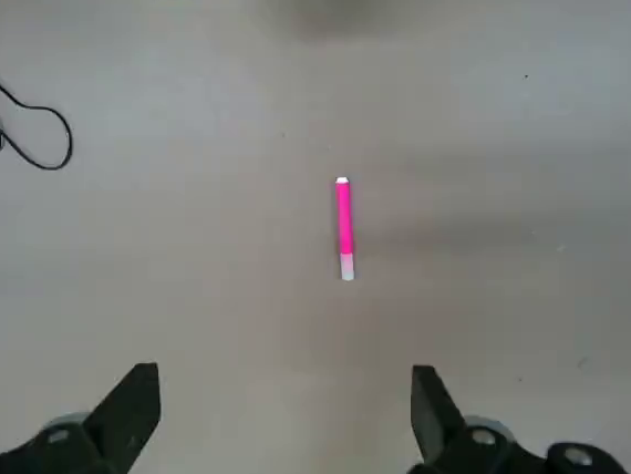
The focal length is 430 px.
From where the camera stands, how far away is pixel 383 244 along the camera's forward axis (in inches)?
22.04

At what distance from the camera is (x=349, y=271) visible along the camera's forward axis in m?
0.561

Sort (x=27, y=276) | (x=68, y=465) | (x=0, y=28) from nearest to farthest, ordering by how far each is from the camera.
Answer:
(x=68, y=465) < (x=0, y=28) < (x=27, y=276)

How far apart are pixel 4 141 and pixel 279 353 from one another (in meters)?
0.447

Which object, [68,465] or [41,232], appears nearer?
[68,465]

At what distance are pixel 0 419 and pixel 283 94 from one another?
61.8 cm

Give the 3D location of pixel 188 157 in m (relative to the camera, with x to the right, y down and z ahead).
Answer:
(-0.159, -0.099, 0.534)

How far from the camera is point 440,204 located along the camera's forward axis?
54.8cm

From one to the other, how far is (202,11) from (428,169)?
1.086 ft

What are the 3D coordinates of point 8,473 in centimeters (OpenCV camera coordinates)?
(-6.7, 5.2, 9.3)

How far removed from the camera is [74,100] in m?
0.518

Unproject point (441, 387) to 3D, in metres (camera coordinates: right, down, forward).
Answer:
(0.035, 0.042, 0.121)

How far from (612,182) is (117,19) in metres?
0.639

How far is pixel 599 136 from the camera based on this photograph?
529 mm

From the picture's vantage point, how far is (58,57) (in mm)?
506

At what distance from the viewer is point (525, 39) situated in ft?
1.648

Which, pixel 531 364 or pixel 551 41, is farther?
pixel 531 364

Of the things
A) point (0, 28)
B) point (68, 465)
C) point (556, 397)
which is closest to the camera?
point (68, 465)

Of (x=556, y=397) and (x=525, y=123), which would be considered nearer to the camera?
(x=525, y=123)

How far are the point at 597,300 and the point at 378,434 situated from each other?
0.356 metres

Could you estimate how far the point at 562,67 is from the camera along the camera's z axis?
1.672 ft

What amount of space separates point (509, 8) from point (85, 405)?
2.514 feet

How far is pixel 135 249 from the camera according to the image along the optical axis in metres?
0.562
